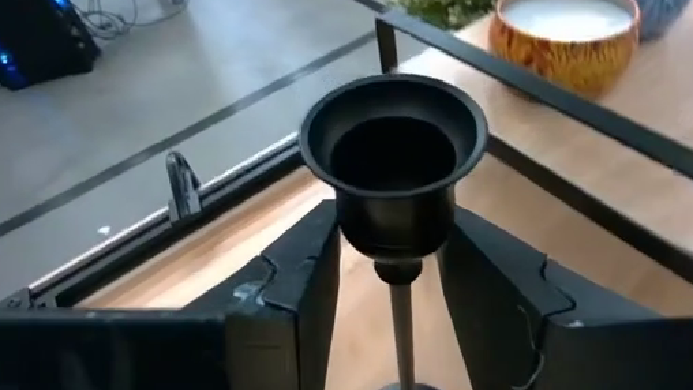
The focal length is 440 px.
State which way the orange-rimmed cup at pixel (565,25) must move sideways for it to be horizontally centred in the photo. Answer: Left.
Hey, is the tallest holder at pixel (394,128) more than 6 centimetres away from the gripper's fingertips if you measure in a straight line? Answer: Nope.
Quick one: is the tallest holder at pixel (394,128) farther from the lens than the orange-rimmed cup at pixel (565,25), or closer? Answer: Closer.
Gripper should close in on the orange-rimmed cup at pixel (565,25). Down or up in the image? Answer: Up.
